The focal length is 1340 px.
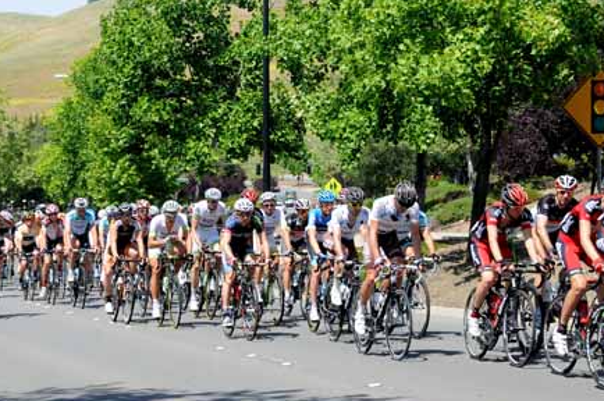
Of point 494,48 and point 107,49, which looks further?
point 107,49

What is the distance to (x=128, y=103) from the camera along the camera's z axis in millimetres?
48608

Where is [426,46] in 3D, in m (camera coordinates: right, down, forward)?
(2.46, -3.04, 26.59)

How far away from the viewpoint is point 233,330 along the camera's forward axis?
58.3ft

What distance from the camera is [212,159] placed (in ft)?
152

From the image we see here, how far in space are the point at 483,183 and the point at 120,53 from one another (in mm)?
21720

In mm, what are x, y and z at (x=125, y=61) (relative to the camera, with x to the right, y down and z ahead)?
(-6338, -4986, 48092)

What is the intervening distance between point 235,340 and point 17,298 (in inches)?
473

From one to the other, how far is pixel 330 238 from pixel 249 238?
140cm

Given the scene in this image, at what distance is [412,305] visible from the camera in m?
15.3

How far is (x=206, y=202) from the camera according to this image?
19.3m

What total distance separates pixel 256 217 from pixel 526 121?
31031 millimetres

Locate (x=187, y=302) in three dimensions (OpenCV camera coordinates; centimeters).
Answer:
(-187, 167, 2184)

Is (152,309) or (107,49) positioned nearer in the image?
(152,309)

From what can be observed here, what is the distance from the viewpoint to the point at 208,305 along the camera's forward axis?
20451mm

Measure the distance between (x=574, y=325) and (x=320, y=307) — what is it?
604 cm

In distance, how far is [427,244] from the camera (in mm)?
15080

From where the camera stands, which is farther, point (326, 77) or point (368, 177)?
point (368, 177)

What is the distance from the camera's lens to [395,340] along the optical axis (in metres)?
15.2

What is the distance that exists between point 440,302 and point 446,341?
7765 mm

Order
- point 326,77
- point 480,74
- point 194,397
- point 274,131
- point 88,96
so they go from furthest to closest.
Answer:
point 88,96 > point 274,131 > point 326,77 > point 480,74 > point 194,397

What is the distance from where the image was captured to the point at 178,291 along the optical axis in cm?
2009

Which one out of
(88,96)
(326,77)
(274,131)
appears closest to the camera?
(326,77)
